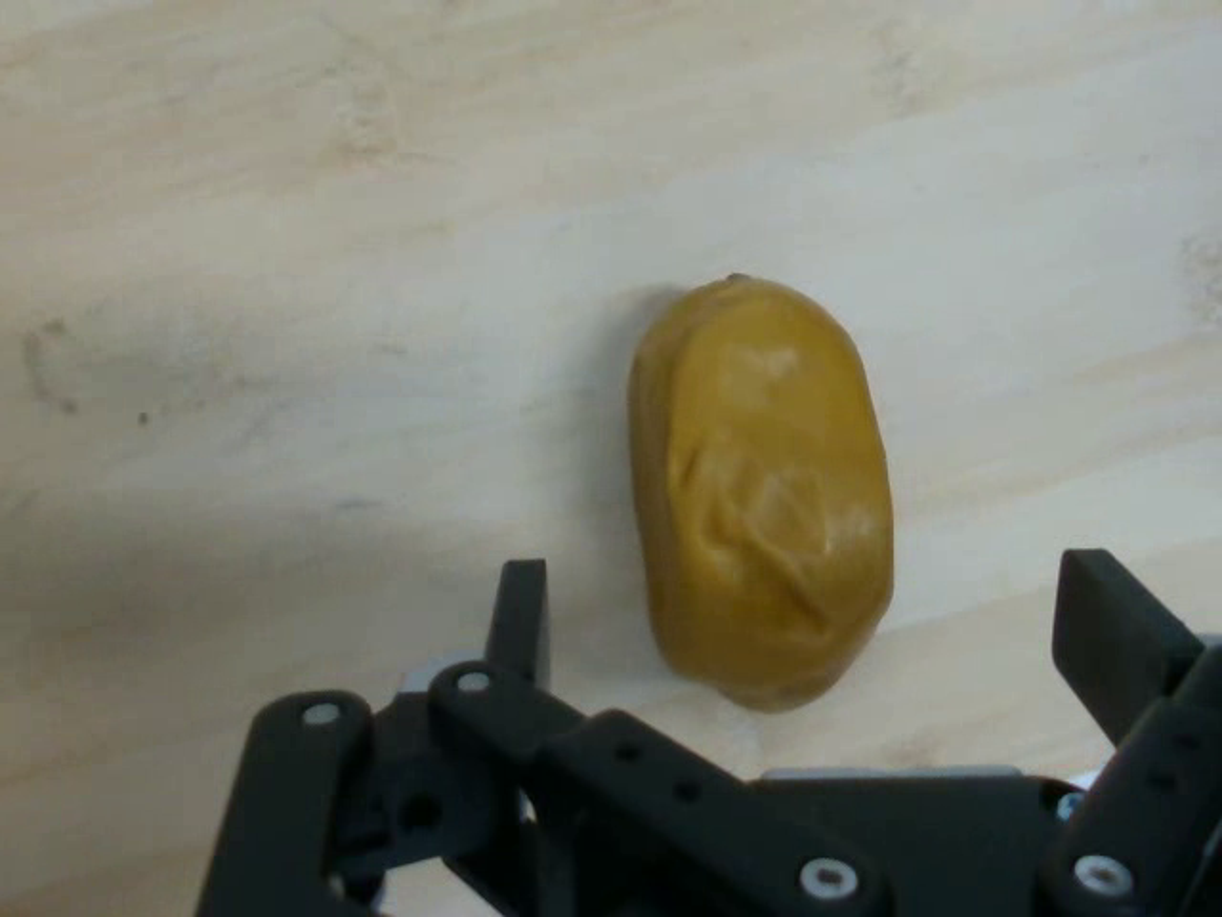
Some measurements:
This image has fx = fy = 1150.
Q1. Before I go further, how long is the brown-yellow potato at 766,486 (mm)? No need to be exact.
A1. approx. 84 millimeters

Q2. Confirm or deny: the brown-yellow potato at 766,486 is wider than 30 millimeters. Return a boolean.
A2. true

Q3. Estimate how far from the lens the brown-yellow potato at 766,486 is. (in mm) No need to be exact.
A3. approx. 204 millimeters

